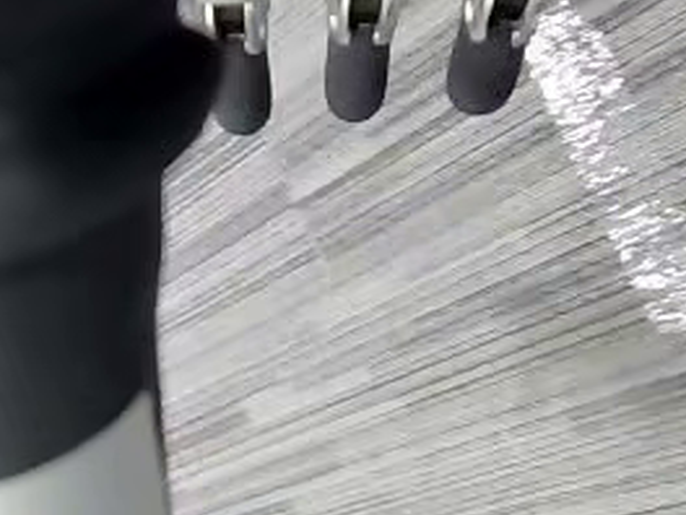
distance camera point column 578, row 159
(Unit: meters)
It's roughly 0.596 meters from the lens.

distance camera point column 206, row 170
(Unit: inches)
About 30.5 inches.

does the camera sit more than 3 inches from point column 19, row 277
No

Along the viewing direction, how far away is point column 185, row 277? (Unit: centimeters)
Maybe 82.7 centimeters.

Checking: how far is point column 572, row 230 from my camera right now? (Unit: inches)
24.1 inches from the camera.

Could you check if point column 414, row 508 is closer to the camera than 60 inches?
Yes

